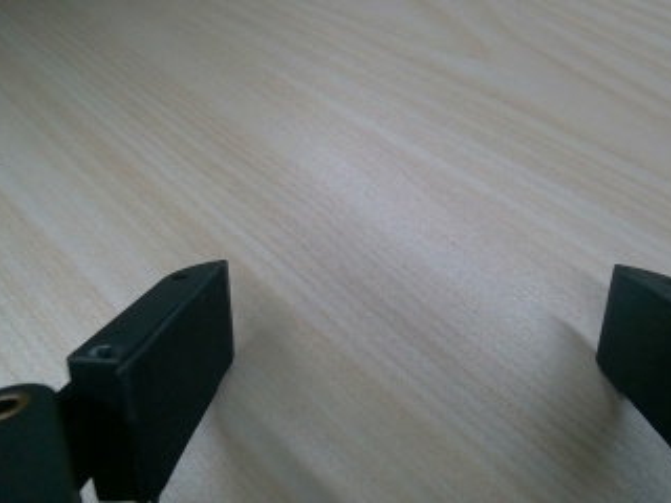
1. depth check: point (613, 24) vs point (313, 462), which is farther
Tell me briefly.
Point (613, 24), I'd say.
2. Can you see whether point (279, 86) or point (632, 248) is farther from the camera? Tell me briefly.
Point (279, 86) sits farther back.
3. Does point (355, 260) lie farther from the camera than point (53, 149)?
No
